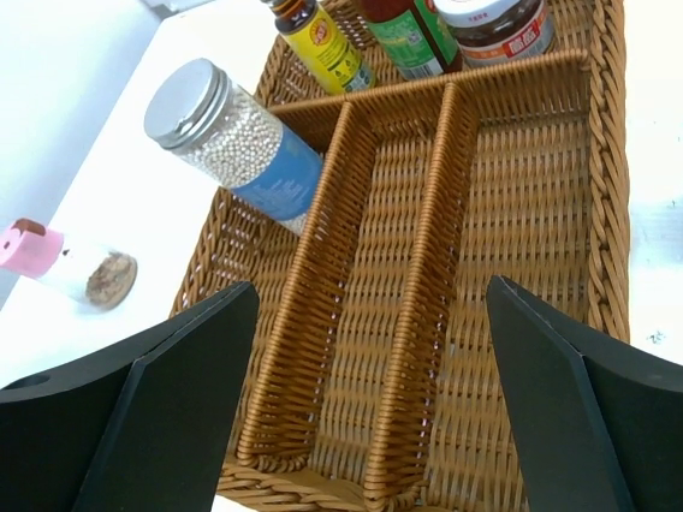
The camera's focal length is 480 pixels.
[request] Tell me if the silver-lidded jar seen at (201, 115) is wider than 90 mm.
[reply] no
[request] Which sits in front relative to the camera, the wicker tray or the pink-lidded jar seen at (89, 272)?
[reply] wicker tray
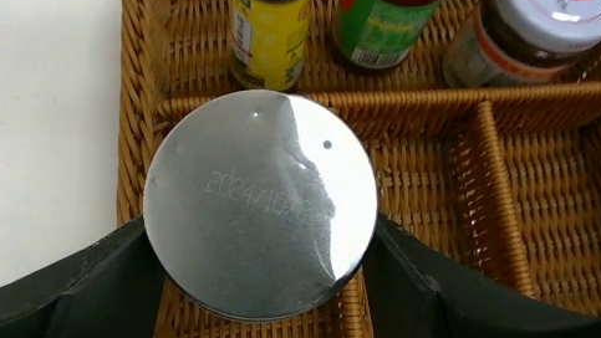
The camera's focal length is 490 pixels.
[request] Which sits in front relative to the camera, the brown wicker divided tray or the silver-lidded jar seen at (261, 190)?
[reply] silver-lidded jar
